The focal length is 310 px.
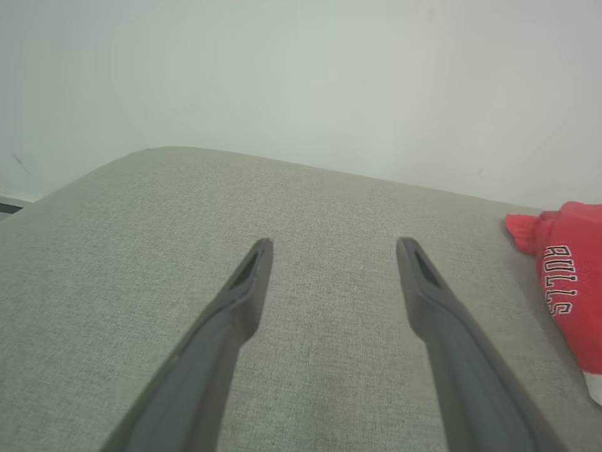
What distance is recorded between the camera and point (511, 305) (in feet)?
0.784

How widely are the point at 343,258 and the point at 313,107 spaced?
0.417m

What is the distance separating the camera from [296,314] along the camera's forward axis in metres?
0.217

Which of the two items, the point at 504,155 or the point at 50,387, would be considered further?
the point at 504,155

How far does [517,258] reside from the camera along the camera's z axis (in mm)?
297

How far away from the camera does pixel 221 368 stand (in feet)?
0.229

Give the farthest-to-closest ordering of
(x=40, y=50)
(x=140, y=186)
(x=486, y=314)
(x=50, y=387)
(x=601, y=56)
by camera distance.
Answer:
(x=40, y=50) > (x=601, y=56) > (x=140, y=186) > (x=486, y=314) > (x=50, y=387)

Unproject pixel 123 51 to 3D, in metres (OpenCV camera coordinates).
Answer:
(-0.334, -0.329, 0.603)

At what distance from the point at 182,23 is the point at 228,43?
0.087 meters

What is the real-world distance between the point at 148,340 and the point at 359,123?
1.732ft

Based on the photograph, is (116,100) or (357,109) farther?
(116,100)

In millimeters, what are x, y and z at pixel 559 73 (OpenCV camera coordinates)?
(463, -278, 494)

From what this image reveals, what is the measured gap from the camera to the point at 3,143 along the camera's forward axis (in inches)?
28.78

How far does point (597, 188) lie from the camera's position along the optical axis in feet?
1.860

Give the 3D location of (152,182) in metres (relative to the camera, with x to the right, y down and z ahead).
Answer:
(-0.171, -0.050, 0.368)

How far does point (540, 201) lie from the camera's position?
0.599 m

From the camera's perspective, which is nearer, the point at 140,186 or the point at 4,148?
the point at 140,186

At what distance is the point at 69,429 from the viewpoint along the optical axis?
0.518 feet

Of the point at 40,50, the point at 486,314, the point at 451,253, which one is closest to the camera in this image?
the point at 486,314

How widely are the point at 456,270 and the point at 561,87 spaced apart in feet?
1.654

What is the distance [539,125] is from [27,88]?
1.039 metres

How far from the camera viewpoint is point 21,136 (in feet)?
2.349

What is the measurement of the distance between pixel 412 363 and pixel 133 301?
0.198m
